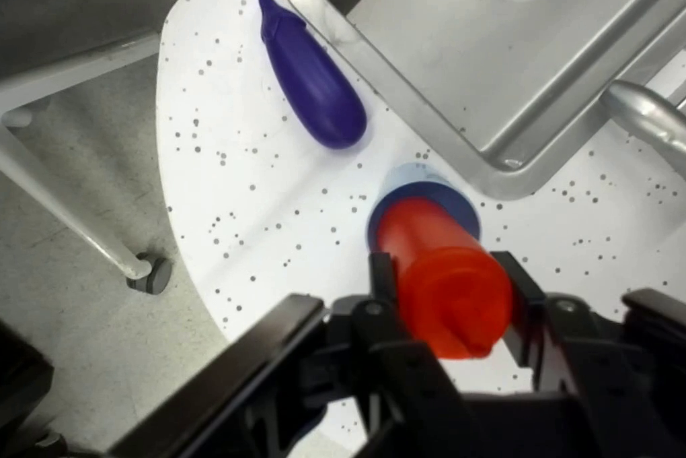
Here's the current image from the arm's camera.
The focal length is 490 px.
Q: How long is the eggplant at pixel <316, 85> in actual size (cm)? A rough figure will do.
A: 8
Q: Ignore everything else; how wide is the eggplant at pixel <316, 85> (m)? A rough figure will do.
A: 0.03
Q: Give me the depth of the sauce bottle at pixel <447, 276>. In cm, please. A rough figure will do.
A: 14
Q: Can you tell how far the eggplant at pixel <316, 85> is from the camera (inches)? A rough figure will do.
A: 9
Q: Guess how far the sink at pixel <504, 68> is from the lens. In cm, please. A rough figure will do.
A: 32
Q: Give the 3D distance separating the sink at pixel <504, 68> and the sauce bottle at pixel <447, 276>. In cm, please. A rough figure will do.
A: 22
